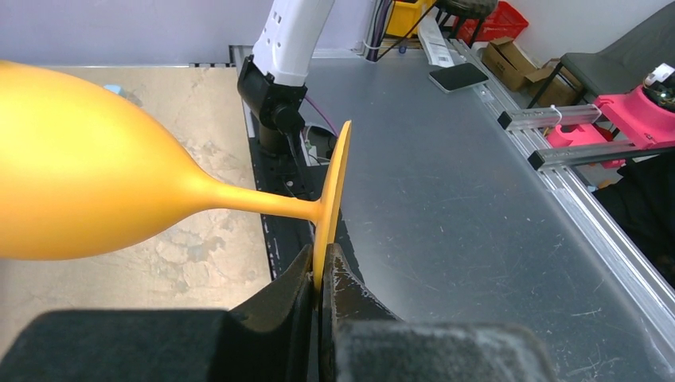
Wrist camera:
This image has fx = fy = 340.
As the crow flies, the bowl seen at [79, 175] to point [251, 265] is 33.6 cm.
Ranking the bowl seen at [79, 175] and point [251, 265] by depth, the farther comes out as point [251, 265].
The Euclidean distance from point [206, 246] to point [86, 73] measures 41.8 cm.
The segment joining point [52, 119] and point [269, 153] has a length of 41.8 cm.
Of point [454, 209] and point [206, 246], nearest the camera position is point [206, 246].
